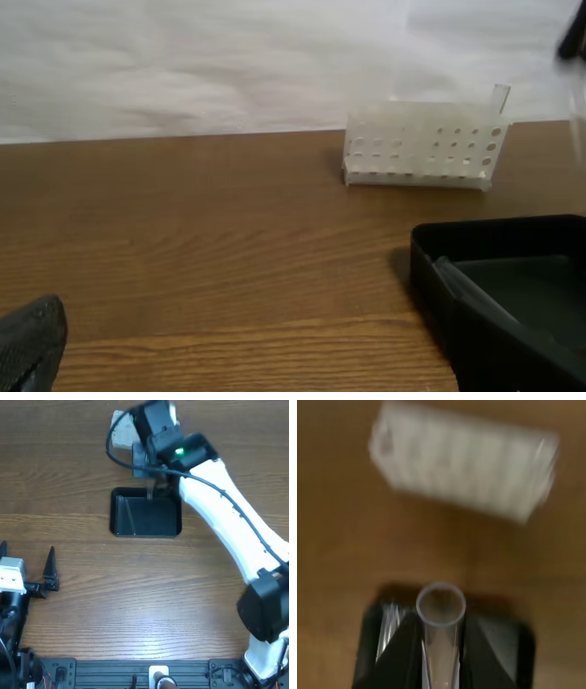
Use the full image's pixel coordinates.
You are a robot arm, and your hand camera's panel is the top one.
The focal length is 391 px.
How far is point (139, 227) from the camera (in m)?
0.422
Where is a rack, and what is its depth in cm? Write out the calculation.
Pixel: (424, 145)
Edges: (345, 132), (505, 138)
Size in pixels = √((505 − 345)² + (138 − 132)²) = 160 px
Physical size ≈ 19.2 cm
Depth = focal length × physical size ÷ size in pixels = 391 × 19.2 ÷ 160 = 46.9 cm
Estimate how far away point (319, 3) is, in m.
0.554
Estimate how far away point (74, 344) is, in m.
0.294
